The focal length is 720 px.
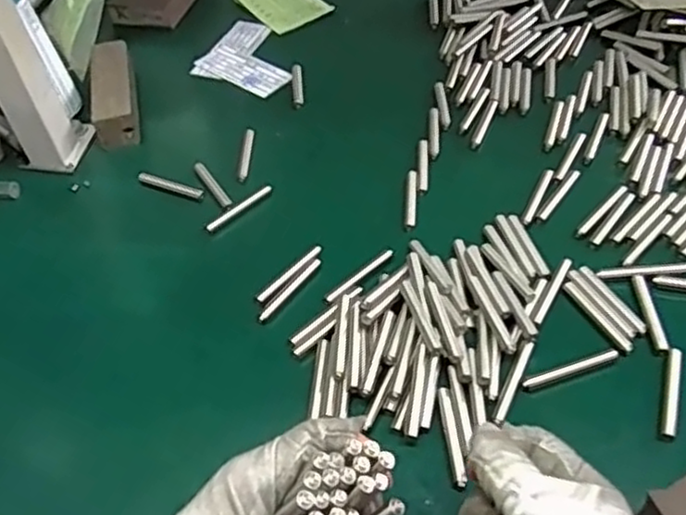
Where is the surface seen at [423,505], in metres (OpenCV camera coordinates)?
(0.041, 0.126, 0.367)

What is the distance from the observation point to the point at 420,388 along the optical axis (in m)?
0.40

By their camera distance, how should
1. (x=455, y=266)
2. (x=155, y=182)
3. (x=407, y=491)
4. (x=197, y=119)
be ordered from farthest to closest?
(x=197, y=119) → (x=155, y=182) → (x=455, y=266) → (x=407, y=491)

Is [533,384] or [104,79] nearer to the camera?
[533,384]

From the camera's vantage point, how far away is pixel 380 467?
1.032ft

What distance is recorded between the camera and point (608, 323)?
1.393 ft

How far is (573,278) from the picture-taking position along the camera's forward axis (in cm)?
45.3

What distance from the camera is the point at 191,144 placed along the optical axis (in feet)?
1.95

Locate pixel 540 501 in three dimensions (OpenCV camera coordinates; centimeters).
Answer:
(7.5, 9.3, 27.3)

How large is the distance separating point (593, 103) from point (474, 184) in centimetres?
14.1

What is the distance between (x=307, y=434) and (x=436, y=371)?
0.368ft

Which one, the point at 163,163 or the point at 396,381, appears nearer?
the point at 396,381

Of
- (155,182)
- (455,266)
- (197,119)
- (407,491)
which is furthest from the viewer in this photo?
(197,119)

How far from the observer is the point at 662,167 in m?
0.52

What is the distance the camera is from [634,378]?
1.335ft

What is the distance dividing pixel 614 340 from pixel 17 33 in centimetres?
46.5

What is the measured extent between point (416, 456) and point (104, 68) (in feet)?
1.49

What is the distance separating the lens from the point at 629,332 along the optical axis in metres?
0.42

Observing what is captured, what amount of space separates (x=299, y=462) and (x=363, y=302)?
0.14 meters

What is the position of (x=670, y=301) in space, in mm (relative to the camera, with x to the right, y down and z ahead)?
(202, 27, 438)

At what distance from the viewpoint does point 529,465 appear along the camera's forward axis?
28.8 centimetres

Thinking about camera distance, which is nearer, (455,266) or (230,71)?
(455,266)

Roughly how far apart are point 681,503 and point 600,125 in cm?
32.3
